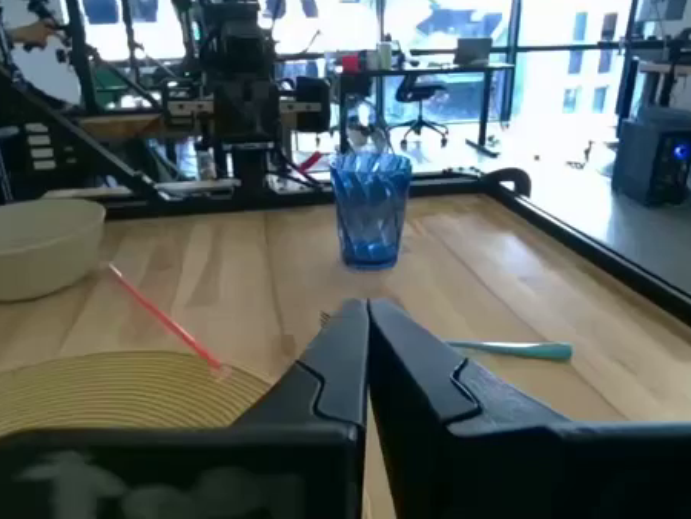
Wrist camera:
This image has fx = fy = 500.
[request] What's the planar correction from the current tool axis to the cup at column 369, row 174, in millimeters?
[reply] 31 right; 63 down
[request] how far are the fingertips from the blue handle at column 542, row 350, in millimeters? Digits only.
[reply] 338
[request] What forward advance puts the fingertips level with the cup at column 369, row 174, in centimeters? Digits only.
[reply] 41.0
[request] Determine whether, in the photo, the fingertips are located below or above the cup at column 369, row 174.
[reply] below
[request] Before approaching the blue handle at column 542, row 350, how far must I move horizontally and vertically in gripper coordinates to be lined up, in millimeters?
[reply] 160 right; 167 down
